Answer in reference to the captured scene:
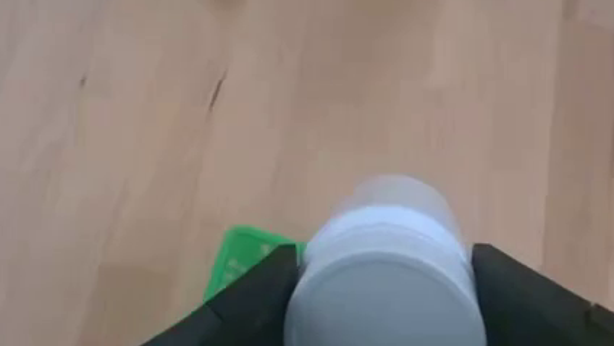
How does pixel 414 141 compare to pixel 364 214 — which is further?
pixel 414 141

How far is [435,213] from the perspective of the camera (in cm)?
10.5

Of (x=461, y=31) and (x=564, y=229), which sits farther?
(x=461, y=31)

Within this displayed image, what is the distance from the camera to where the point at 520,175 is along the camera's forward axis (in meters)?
0.325

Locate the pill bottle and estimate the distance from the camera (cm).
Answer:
(384, 301), 7.8 cm

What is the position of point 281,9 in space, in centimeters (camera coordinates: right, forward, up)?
(-1.8, 35.2, 11.9)

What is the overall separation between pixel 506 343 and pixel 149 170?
27.4 centimetres

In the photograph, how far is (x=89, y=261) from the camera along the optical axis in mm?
297

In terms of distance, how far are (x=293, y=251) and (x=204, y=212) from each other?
0.701 ft

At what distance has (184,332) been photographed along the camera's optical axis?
0.067 meters

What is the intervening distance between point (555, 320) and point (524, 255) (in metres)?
0.268

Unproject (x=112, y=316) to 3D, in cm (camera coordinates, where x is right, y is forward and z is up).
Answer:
(-11.9, 28.8, -8.8)

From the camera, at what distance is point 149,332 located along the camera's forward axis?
0.286 metres

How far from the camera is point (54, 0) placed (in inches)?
13.60

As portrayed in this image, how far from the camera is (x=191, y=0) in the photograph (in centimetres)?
35.1

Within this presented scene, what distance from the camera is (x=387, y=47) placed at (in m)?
0.347

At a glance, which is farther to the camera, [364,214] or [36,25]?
[36,25]

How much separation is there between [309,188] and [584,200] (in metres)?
0.195
